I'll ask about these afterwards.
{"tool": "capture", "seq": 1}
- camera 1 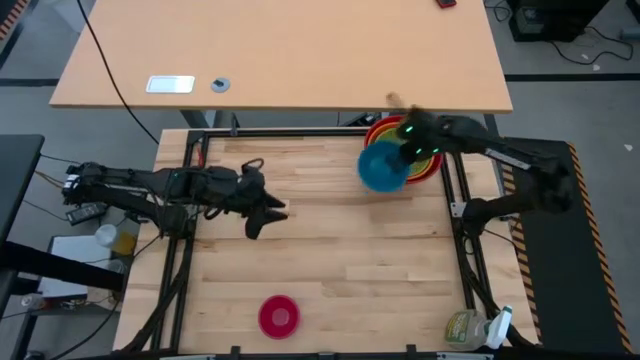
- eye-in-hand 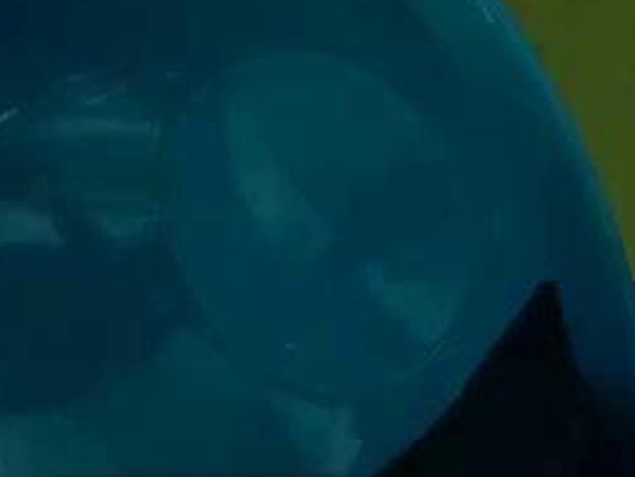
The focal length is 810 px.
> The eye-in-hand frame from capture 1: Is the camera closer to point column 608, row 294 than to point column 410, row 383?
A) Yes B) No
A
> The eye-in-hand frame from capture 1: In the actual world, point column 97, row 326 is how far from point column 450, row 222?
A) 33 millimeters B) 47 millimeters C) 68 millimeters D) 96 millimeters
C
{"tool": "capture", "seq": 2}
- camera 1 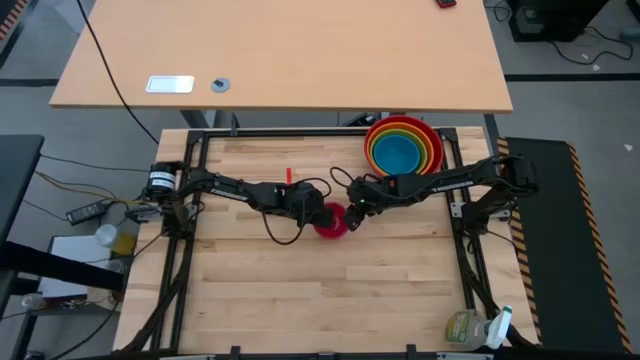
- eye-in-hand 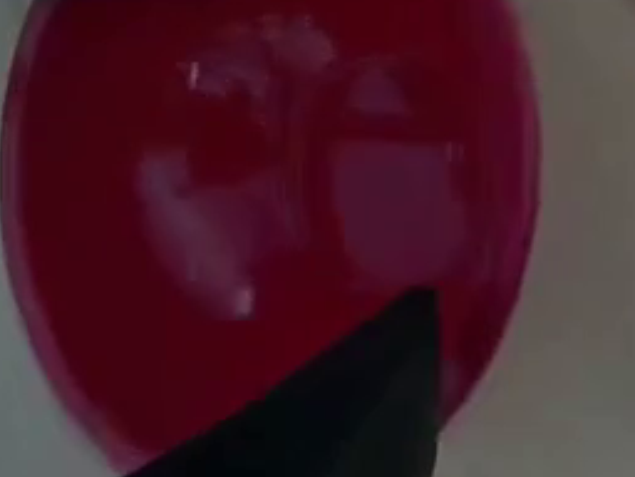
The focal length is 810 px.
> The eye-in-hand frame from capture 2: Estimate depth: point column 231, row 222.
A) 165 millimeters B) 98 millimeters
A
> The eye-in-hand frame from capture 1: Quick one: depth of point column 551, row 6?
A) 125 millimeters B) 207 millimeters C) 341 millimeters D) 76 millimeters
B
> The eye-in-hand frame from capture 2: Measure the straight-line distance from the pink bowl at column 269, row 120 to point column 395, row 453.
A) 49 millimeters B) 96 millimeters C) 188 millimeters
B
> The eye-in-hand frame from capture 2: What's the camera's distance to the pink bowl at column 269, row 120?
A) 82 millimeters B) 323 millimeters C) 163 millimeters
C
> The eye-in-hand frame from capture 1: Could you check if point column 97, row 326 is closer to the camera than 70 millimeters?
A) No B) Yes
A
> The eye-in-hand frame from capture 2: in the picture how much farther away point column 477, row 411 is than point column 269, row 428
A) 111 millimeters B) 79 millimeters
A
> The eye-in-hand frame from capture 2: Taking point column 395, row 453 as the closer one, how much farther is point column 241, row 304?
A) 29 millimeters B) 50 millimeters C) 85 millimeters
C
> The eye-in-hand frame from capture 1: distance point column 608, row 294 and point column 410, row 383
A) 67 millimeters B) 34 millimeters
A
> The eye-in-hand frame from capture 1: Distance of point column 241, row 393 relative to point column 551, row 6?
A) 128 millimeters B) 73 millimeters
A
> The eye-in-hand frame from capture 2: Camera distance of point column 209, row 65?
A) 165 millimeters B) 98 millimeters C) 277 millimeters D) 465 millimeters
A
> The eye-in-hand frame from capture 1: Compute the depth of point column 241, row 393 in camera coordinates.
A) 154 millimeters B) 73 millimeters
A
